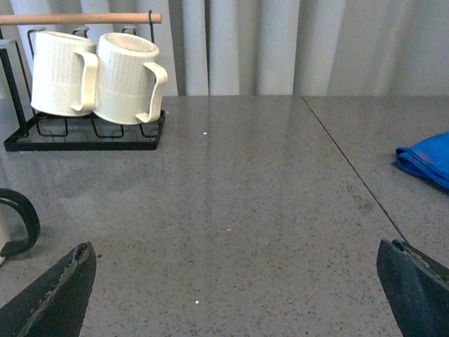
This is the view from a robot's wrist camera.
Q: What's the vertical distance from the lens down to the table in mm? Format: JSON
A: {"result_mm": 230}
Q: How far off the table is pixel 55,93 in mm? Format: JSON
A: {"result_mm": 94}
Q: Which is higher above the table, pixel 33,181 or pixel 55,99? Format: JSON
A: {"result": "pixel 55,99"}
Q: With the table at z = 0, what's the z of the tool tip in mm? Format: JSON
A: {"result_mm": 161}
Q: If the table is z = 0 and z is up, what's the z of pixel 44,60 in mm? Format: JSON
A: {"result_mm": 135}
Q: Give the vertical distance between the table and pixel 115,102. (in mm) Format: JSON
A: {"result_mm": 84}
